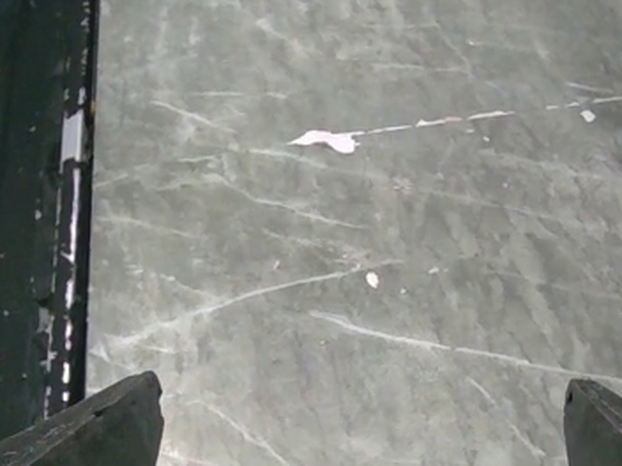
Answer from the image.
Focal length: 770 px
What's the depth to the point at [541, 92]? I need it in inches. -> It's 15.7 inches away.
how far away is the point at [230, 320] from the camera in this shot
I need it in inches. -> About 14.0 inches.
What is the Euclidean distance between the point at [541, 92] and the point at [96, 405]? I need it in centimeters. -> Roughly 32.9 centimeters.
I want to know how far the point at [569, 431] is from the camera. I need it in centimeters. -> Depth: 13.8 centimeters.
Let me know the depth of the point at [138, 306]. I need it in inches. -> The camera is 14.4 inches from the point at [138, 306].
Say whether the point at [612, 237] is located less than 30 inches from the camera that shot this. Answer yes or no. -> yes
